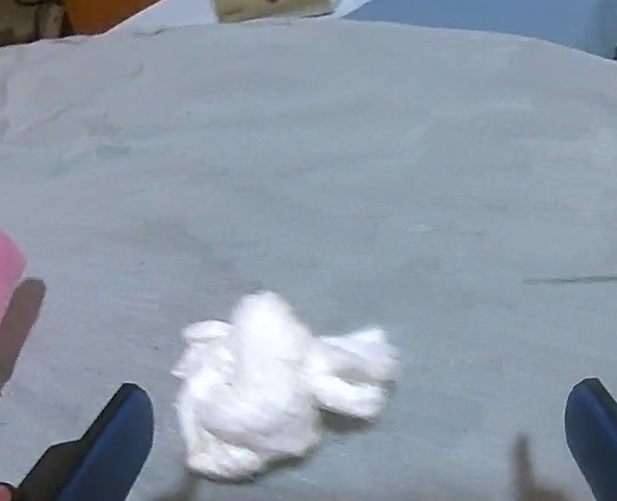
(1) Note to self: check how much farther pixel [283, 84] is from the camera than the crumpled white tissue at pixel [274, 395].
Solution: 217 mm
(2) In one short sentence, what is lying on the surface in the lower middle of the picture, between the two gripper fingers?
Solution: It is a crumpled piece of soft white material, like a cloth or tissue.
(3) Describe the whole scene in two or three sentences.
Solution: A crumpled white cloth or tissue lies on a greyish surface, with a gripper finger on either side at the bottom of the view. Part of a pink object shows at the left edge. Some blue, white and brown areas are visible in the background at the top.
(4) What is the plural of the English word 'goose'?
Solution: Geese
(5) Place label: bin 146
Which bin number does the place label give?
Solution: Bin 146
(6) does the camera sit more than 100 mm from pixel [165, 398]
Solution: Yes
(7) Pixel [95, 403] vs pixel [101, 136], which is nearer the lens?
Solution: Pixel [95, 403]
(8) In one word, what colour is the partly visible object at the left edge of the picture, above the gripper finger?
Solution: Pink
